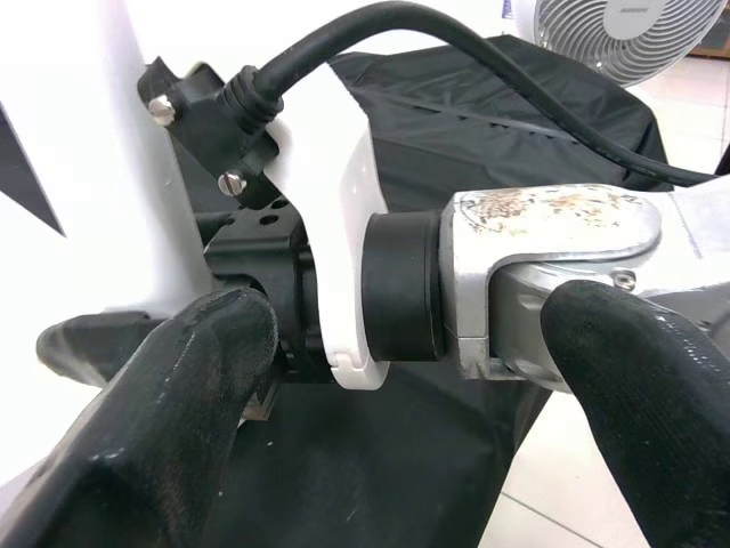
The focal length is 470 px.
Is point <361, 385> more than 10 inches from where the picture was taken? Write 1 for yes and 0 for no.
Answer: 0
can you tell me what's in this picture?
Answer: it's a close-up of two dark gripper fingers around a joint of white, black and silvery parts, with black fabric, a pale tiled floor and part of a white fan behind.
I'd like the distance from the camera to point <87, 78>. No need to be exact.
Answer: 4 inches
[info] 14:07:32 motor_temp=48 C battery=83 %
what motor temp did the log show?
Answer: the log showed a motor temp of 48 C.
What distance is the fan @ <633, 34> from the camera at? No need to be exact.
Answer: 21 inches
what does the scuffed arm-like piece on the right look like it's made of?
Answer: it looks like silvery metal, with some worn or rusty-looking patches on top.
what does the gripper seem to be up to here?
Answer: it seems to be reaching around a mechanical joint, maybe to grab it, but the exact task isn't clear.
